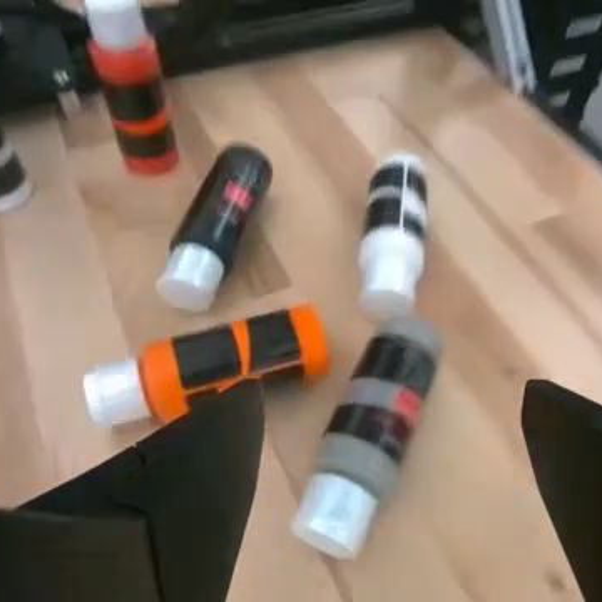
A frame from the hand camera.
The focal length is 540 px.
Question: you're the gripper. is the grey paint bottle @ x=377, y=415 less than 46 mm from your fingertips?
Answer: No

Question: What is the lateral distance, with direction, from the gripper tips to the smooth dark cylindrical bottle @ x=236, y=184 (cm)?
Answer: Left: 7.4 cm

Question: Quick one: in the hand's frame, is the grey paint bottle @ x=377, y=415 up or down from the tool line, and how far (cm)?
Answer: Down: 5.7 cm

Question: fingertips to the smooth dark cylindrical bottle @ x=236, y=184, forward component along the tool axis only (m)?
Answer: 0.194 m

